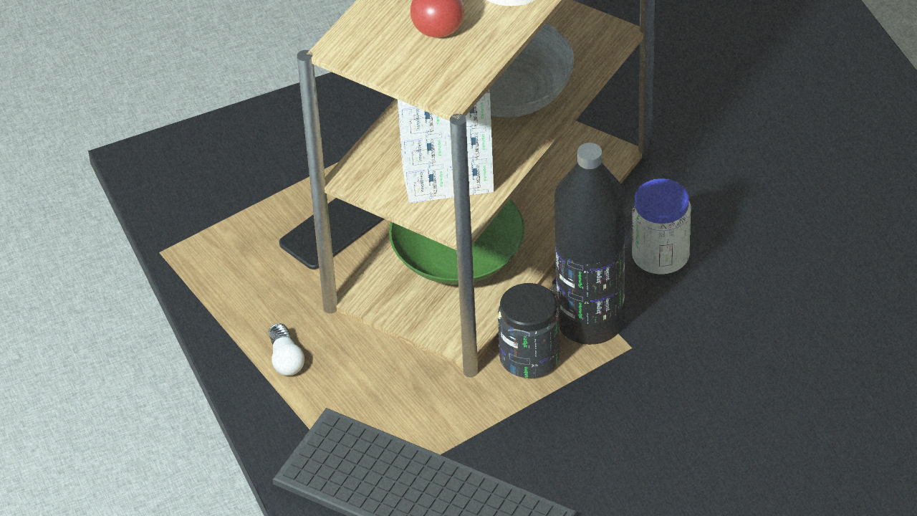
(1) What's the depth of the jar at (529,330) in this frame? Report lengths in metres. Number only.
Solution: 3.72
(2) For this image, is the keyboard at (396,477) less than 5 m away from the camera?
Solution: yes
(3) At what distance from the camera does the bulb at (285,351) appear? Report lengths in metres. Number only.
Solution: 3.78
(4) Which one is closer up, the surface at (620,165) or the surface at (150,370)?
Solution: surface at (620,165)
(5) Depth to the bottle at (589,250), please. Report lengths in metres. Number only.
Solution: 3.69
(6) i need the depth for the surface at (440,474)
Report lengths in metres. Number only.
Solution: 3.67
(7) How much distance separates the camera from the surface at (129,155)? Report lengths in metres. Number only.
Solution: 4.09
